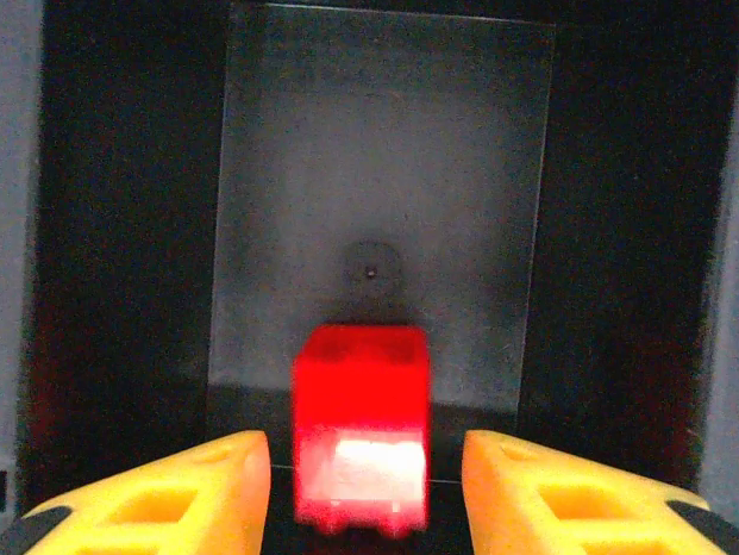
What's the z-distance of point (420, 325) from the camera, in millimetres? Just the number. 143
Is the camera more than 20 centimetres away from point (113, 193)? No
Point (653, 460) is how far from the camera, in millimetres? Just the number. 80
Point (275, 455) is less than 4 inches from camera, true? No
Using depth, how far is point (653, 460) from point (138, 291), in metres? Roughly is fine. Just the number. 0.10
